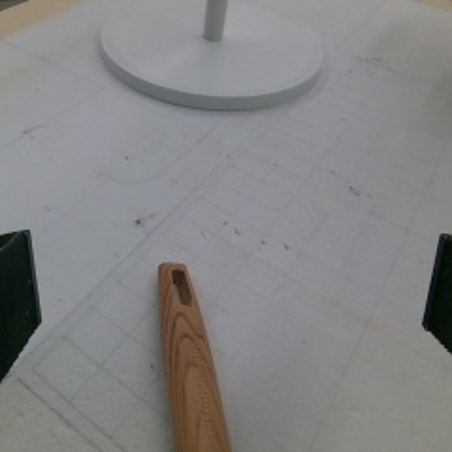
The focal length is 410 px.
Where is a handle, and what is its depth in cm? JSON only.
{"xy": [191, 362], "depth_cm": 17.3}
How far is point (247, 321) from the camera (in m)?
0.206
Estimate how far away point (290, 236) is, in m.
0.245
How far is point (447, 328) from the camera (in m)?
0.086
